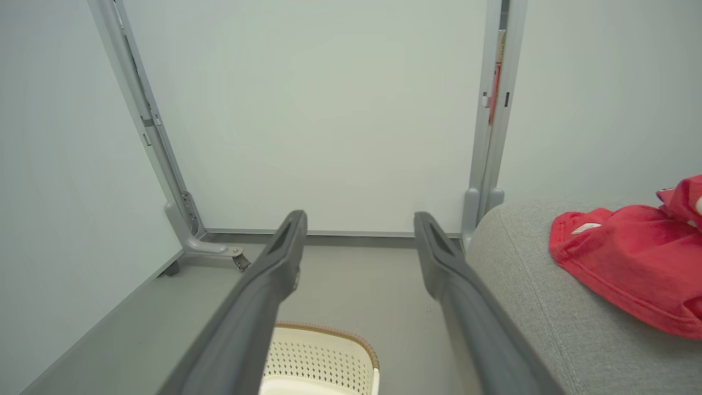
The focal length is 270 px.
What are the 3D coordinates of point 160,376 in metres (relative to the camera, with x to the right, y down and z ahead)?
(-0.429, 0.405, 0.591)

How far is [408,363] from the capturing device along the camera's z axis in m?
0.576

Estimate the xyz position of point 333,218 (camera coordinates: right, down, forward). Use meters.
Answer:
(-0.056, 0.072, 0.905)

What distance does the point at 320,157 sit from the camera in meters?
0.819

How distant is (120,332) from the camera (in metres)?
0.720

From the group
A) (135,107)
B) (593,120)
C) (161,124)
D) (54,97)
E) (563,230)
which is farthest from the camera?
(161,124)

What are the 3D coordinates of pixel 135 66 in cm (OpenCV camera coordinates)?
(-62.8, -38.4, 76.3)

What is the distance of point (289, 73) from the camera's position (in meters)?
0.727

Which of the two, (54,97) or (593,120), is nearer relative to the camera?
(54,97)

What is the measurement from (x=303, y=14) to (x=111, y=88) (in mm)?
524

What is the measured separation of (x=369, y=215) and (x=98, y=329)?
0.773m

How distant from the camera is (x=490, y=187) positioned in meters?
0.768

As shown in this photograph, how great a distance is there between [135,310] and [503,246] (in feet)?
3.252

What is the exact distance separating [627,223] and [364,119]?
590mm

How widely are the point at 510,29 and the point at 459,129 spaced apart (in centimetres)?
24.7

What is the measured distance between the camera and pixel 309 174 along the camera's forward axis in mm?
848

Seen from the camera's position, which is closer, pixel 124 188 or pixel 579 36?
pixel 579 36

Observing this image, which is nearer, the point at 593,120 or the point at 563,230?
the point at 563,230

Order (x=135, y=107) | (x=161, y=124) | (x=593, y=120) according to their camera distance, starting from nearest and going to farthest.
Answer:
(x=593, y=120) < (x=135, y=107) < (x=161, y=124)

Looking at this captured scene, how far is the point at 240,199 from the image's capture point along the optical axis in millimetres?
936

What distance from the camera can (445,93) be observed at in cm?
68.7

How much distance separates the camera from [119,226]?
0.695 meters

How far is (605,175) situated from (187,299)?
48.76 inches
